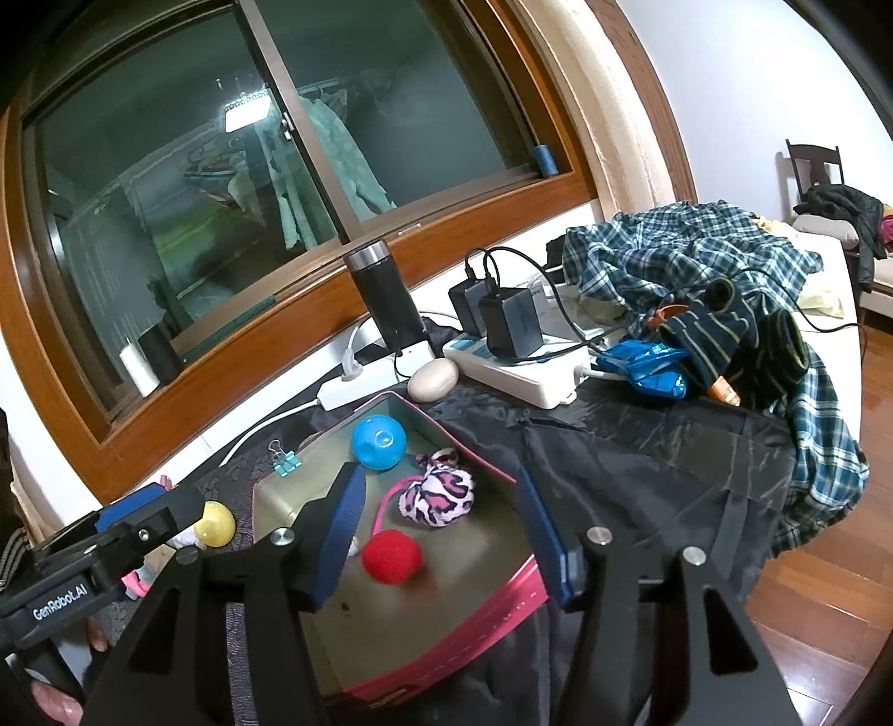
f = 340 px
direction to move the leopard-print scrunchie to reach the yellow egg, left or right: left
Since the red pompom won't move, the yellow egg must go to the right in the image to meet it.
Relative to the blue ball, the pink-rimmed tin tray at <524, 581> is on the right in the image.
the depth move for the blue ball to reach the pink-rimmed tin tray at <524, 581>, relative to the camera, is closer
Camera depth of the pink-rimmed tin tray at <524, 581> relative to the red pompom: closer.
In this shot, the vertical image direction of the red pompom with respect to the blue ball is down.
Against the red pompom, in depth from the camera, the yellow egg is farther.
